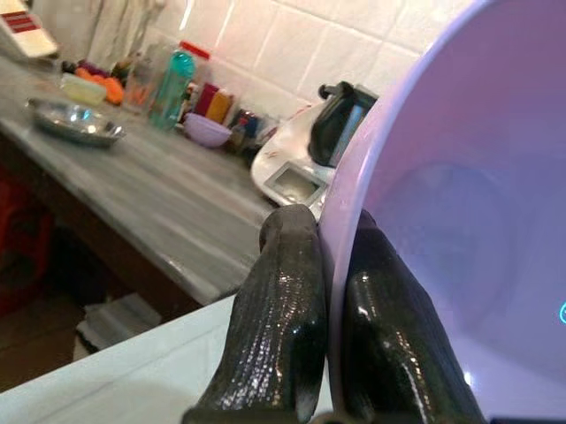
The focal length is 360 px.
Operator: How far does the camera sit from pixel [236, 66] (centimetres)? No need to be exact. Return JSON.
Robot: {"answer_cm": 113}
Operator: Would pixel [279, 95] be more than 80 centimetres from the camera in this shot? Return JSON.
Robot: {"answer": true}
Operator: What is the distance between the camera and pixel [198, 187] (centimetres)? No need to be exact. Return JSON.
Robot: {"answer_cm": 65}
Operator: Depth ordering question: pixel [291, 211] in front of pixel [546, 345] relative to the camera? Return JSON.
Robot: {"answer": true}
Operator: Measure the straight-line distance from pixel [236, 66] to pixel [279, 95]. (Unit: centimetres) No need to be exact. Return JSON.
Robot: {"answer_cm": 18}
